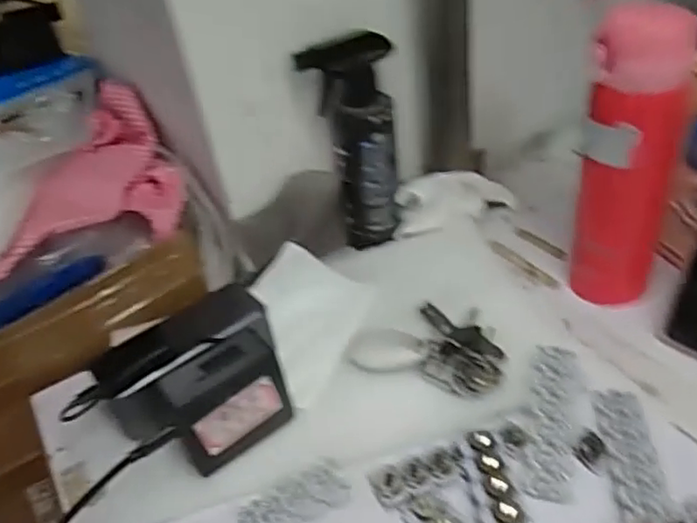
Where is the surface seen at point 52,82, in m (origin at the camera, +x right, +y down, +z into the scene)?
(-0.500, -0.303, 1.066)

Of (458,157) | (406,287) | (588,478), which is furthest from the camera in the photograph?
(458,157)

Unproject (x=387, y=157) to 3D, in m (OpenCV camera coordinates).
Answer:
(0.035, -0.093, 0.567)

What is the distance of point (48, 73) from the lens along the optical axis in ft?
3.599

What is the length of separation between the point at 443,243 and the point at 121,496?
0.346m

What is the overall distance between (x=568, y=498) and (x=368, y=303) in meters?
0.220

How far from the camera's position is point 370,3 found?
0.540 metres

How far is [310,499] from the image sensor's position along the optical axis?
1.343 feet

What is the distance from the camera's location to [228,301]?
19.55 inches

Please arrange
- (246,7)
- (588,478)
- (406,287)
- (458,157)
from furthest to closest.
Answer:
(458,157)
(406,287)
(246,7)
(588,478)

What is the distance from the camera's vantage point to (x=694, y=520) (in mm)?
362

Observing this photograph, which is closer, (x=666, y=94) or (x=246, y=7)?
(x=666, y=94)

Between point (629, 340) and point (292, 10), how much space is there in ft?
1.218

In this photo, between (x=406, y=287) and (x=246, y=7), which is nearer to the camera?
(x=246, y=7)

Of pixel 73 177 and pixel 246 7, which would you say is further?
pixel 73 177

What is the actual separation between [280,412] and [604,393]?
23.2cm

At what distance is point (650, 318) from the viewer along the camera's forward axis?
19.44 inches

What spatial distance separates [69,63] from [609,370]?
1.055 m

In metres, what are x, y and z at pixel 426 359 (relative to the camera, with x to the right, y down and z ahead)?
(0.058, 0.073, 0.471)

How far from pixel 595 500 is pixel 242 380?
23.4 cm

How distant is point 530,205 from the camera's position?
0.663 meters

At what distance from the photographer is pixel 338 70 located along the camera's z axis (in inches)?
20.39

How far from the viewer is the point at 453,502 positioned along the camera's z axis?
0.393 meters
